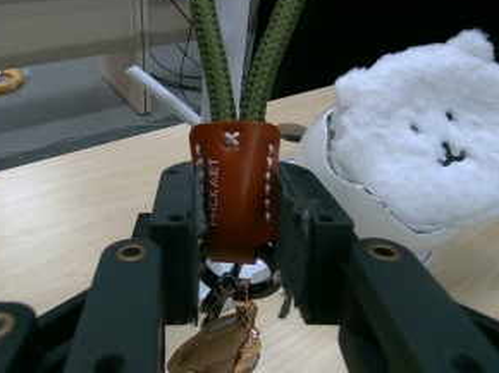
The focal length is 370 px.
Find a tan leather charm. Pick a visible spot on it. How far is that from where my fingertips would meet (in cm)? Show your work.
Where the fingertips would meet: pixel (236, 191), depth ≈ 11.4 cm
Tan leather charm: pixel (233, 146), depth ≈ 9.5 cm
Ahead = object depth - fingertip depth = 9.5 - 11.4 = -1.9 cm
Right of the fingertips ≈ -0.2 cm
Down from the fingertips ≈ -1.3 cm
Total distance = √(ahead² + right² + down²) = √((-1.9)² + (-0.2)² + (-1.3)²) = 2.3 cm
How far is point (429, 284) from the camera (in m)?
0.061
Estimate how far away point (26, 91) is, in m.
1.924
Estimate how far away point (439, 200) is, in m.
0.244
